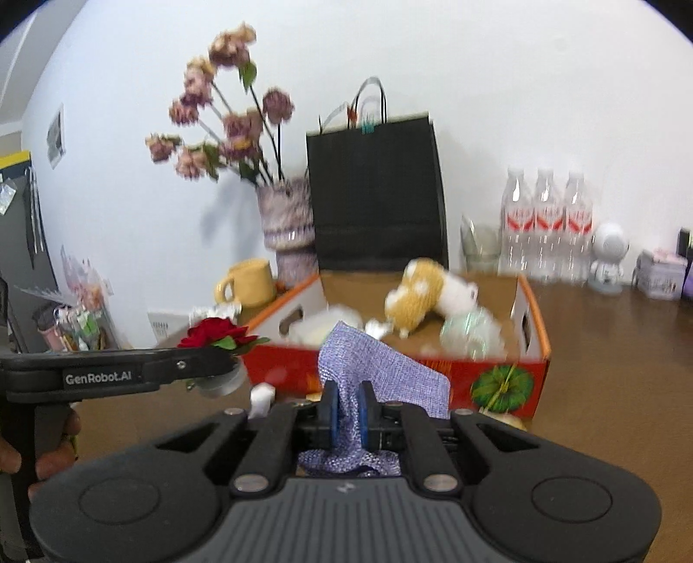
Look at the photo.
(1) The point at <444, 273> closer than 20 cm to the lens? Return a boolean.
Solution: False
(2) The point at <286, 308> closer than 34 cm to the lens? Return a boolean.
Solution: False
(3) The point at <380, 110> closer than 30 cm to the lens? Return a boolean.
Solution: False
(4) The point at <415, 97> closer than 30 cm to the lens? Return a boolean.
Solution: False
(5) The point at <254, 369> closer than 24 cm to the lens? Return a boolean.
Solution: False
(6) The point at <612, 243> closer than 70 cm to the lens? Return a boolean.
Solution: True
